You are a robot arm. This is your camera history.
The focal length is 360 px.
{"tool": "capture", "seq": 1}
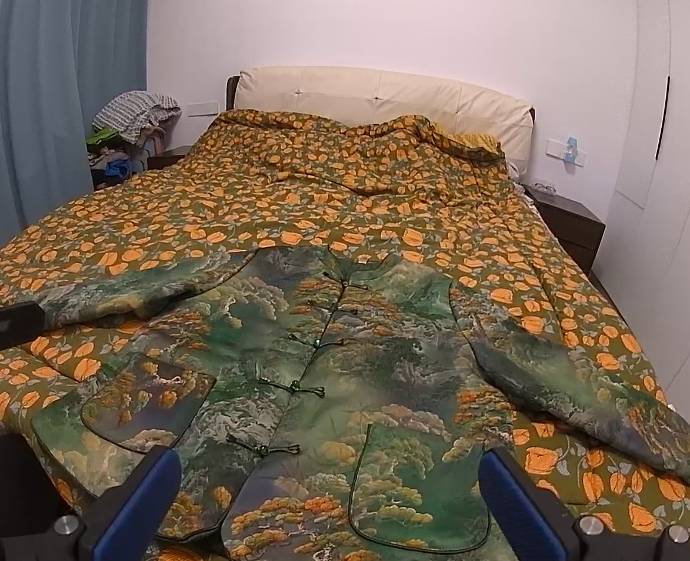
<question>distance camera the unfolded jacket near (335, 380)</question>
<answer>0.44 metres</answer>
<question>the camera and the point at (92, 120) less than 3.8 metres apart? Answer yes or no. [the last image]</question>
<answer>yes</answer>
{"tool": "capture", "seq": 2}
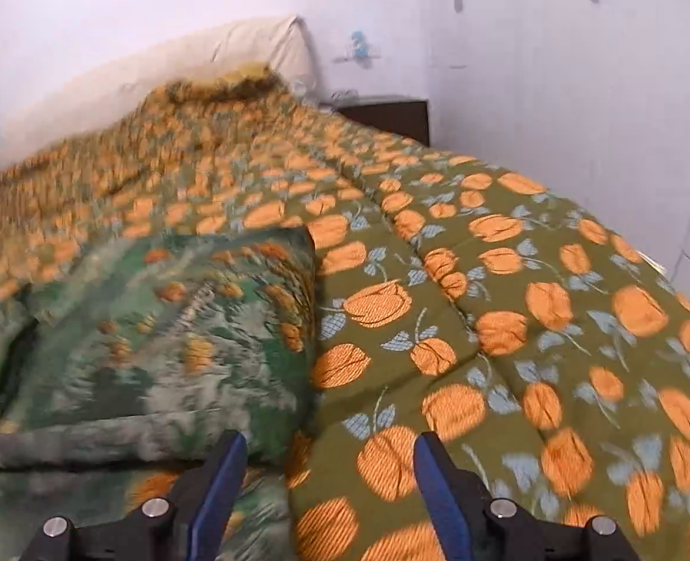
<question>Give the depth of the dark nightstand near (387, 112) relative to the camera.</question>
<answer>1.54 metres</answer>
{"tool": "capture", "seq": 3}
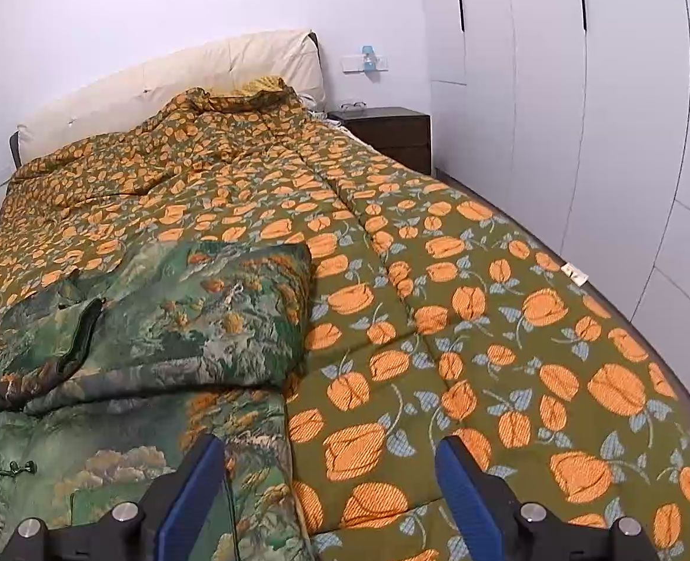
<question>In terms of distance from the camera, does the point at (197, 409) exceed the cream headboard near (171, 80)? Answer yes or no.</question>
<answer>no</answer>
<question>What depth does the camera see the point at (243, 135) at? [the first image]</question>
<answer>1.79 metres</answer>
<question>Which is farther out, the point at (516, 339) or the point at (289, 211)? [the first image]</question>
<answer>the point at (289, 211)</answer>
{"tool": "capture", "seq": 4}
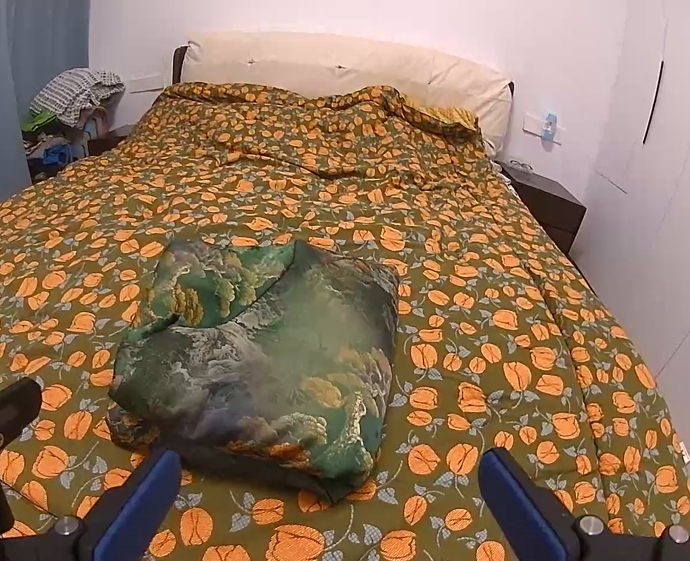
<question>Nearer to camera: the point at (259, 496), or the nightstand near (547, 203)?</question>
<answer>the point at (259, 496)</answer>
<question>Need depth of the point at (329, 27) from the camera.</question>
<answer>1.54 metres</answer>
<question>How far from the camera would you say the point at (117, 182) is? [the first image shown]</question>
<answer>1.96 metres</answer>
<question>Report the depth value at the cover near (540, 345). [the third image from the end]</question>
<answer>0.21 metres</answer>
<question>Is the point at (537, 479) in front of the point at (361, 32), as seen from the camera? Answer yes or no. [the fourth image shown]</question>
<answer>yes</answer>
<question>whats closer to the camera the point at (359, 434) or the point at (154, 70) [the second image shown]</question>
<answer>the point at (359, 434)</answer>
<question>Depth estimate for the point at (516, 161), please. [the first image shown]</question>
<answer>1.75 metres</answer>
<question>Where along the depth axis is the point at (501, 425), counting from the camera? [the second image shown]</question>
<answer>0.17 metres</answer>
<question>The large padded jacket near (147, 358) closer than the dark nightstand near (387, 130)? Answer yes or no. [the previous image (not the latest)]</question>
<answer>yes</answer>
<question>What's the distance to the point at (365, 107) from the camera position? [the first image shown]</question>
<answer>1.80 metres</answer>
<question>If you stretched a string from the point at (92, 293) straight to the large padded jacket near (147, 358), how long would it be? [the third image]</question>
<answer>0.27 metres</answer>
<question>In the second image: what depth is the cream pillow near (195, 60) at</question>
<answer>1.32 metres</answer>
